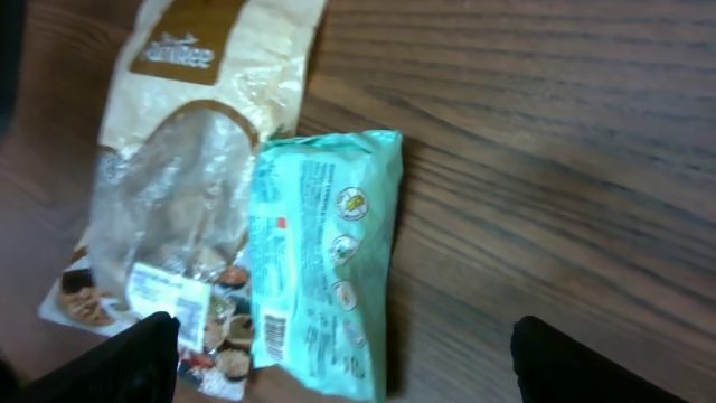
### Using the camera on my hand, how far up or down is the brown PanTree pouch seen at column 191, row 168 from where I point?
0.4 centimeters up

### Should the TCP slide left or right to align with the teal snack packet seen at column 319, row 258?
left

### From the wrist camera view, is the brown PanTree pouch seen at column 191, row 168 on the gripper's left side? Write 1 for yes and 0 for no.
1

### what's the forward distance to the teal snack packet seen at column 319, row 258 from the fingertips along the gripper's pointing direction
5.3 centimeters

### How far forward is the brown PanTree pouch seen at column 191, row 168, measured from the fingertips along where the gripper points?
11.6 centimeters

